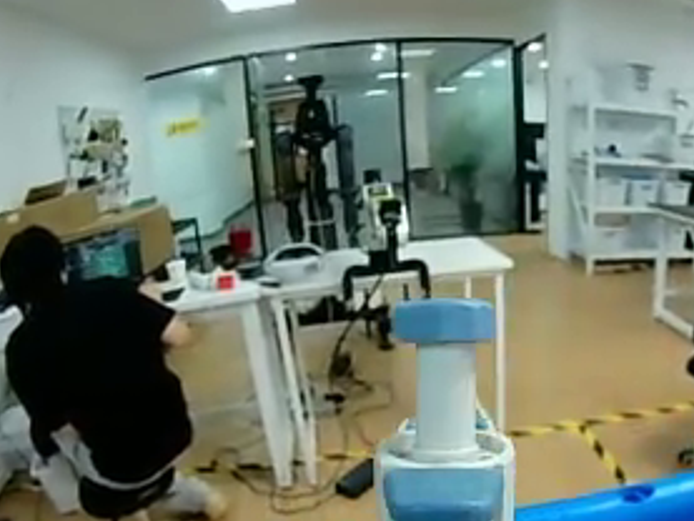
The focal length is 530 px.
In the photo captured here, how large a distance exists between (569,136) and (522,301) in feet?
5.678

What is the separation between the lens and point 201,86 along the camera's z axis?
5.467m

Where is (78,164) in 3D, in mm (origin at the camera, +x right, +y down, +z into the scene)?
(-2128, -883, 3836)

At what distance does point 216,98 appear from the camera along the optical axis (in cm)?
550.6

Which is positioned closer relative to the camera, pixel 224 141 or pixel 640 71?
pixel 640 71

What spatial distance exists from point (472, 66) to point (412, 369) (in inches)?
155.29

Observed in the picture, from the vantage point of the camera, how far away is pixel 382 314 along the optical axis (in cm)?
309.8

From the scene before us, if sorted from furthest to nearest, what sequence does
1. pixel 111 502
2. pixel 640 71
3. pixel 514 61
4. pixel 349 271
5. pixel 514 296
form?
pixel 514 61 → pixel 640 71 → pixel 514 296 → pixel 349 271 → pixel 111 502

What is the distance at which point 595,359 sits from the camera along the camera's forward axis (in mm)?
2528

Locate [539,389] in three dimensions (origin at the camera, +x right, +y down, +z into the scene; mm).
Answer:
(895, 584, 2303)

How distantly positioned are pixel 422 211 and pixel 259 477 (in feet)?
13.915

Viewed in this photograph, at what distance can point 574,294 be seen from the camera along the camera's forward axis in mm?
3583

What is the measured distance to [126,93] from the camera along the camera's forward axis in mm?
4822

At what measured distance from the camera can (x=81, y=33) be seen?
3847 mm

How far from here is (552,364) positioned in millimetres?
2540

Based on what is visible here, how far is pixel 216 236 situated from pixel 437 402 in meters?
5.891

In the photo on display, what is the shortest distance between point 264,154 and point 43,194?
2.782 meters

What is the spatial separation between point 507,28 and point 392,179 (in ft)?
6.868

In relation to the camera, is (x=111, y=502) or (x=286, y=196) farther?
(x=286, y=196)

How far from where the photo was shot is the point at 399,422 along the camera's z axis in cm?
217.4

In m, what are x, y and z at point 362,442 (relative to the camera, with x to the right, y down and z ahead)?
(0.053, 0.730, 2.061)

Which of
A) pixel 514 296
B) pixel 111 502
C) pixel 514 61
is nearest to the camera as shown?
pixel 111 502

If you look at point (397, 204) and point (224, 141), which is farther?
point (224, 141)
